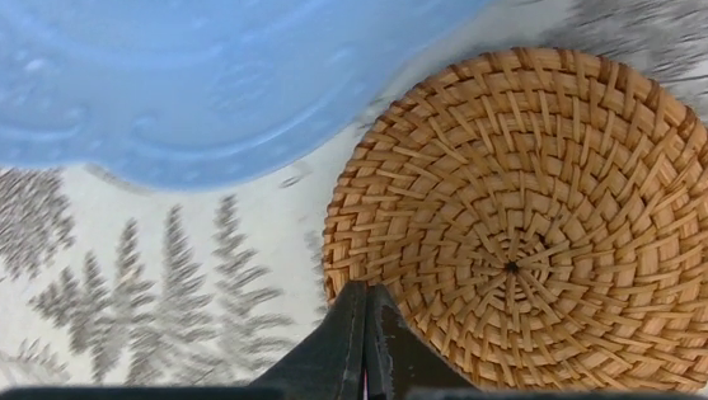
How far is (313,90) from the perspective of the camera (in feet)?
0.471

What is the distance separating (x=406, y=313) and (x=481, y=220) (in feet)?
0.105

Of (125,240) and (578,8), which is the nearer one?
(578,8)

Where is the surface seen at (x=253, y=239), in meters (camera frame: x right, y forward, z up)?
(-0.030, 0.168, -0.012)

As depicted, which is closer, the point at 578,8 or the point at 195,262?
the point at 578,8

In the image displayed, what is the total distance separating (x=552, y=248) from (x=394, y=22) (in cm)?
6.8

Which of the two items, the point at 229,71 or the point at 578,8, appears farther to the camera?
the point at 229,71

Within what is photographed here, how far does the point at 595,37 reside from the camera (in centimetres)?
13.7

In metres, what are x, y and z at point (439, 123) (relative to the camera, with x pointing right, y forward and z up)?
(0.022, 0.140, 0.019)

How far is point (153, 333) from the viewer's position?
18.1cm

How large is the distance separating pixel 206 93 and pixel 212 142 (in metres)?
0.017

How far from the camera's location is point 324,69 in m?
0.145

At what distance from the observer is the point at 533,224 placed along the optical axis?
13.5cm

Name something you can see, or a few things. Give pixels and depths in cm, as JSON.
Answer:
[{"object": "woven coaster", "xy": [538, 224], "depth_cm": 13.5}]

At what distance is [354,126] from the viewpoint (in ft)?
0.513

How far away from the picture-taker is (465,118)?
13.7 cm

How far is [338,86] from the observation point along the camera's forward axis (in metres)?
0.141

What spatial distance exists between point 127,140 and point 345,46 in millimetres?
68
